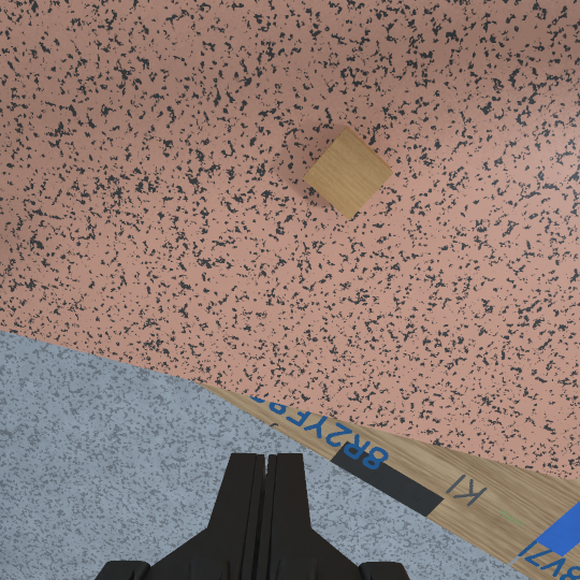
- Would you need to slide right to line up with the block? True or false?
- True
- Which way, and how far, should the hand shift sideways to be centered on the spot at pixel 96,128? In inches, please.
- 5.4 in to the left
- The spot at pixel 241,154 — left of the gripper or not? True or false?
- True
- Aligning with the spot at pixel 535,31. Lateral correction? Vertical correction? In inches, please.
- 5.6 in to the right / 3.2 in up
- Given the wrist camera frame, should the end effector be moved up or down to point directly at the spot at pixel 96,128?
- Up
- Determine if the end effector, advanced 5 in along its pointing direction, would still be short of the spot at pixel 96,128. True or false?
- True
